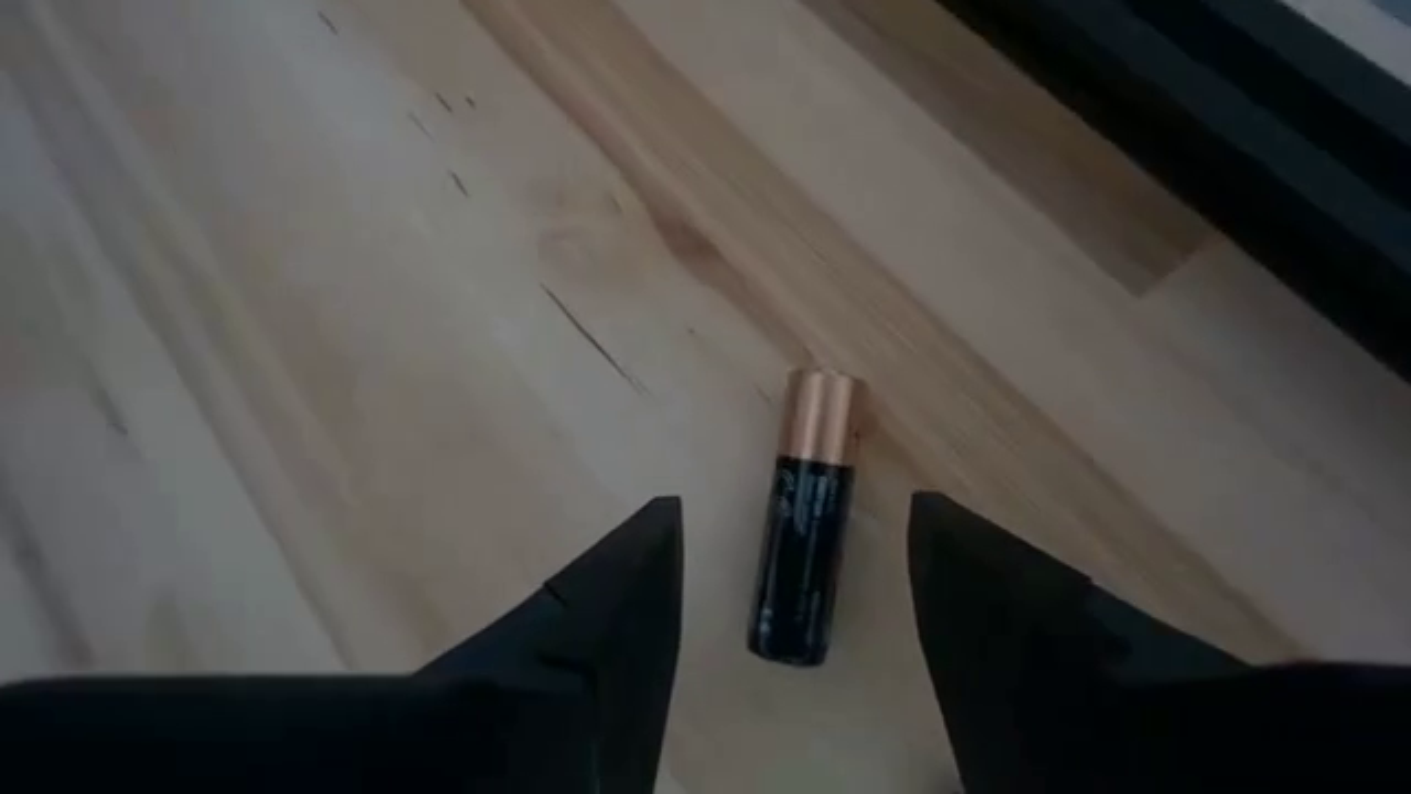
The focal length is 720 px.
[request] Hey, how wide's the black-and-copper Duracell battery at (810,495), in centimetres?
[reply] 1.3 centimetres
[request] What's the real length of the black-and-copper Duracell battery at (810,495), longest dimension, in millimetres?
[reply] 49 millimetres
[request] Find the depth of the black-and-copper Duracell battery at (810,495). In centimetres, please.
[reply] 11.9 centimetres
